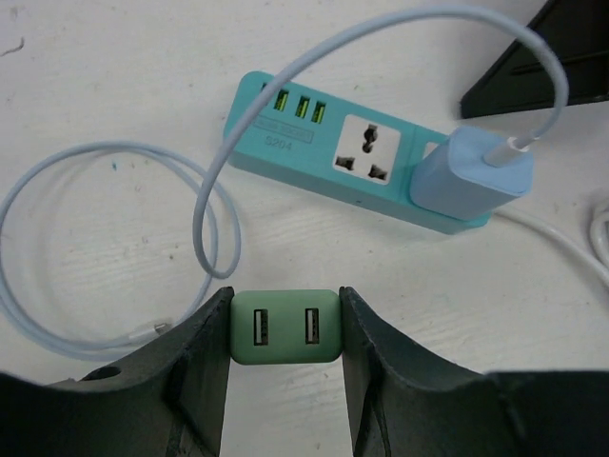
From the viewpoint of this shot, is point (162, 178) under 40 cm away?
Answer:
Yes.
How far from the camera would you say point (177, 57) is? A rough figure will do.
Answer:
23 cm.
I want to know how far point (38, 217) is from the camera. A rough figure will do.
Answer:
21 cm.
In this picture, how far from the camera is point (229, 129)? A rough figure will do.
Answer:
20 cm.
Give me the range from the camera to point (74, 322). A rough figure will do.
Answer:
20 cm.
